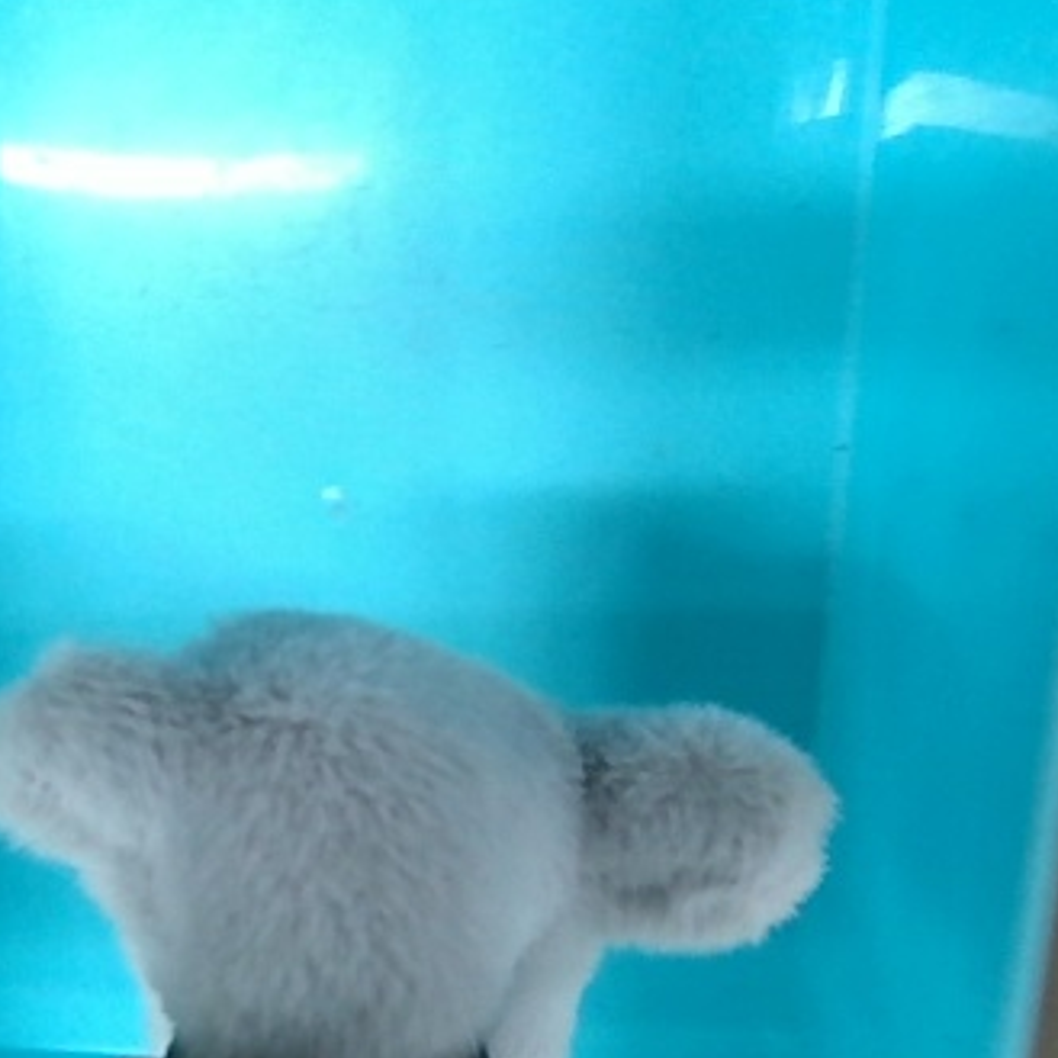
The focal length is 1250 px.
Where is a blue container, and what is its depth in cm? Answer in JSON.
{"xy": [561, 239], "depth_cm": 25.8}
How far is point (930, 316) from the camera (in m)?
0.225
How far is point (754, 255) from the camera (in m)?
0.257
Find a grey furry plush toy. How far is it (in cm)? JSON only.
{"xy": [368, 866], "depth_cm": 12.3}
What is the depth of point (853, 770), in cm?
26.9
